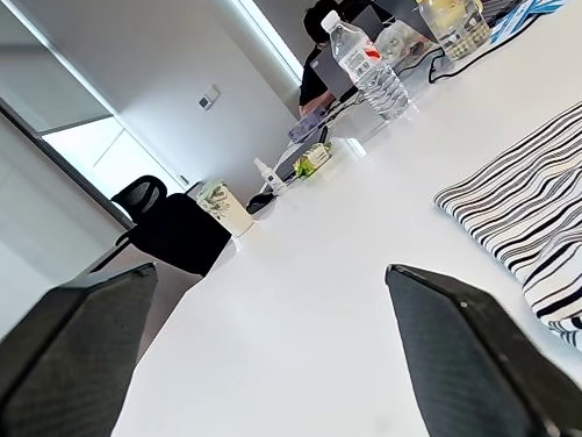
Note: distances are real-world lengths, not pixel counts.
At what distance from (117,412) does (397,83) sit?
78.4 cm

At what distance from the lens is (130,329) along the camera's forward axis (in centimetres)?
8.0

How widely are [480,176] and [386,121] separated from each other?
0.501 metres

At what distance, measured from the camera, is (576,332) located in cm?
14.9

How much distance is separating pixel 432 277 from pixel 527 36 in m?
0.640

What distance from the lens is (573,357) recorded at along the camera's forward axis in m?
0.150

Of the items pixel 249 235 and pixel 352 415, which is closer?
pixel 352 415

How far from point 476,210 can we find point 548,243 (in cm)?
8.1

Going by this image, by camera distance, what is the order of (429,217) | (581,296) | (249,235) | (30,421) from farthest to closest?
(249,235), (429,217), (581,296), (30,421)

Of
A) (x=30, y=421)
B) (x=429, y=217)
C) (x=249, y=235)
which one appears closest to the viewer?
(x=30, y=421)

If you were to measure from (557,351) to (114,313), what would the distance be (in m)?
0.183

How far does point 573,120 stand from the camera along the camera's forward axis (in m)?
0.288

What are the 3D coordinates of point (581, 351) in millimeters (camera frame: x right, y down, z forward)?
(125, 57, 148)

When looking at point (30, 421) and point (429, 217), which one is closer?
point (30, 421)

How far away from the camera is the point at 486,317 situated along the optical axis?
6.4cm

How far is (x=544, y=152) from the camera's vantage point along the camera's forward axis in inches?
11.11

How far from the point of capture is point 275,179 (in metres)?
1.047

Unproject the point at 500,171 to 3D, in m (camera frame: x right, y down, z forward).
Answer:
(0.174, -0.038, 0.304)

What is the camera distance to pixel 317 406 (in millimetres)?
226

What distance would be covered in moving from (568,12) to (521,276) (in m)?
0.518

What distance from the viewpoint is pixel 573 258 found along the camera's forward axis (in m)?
0.177

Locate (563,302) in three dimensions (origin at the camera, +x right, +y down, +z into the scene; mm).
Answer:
(127, 39, 163)
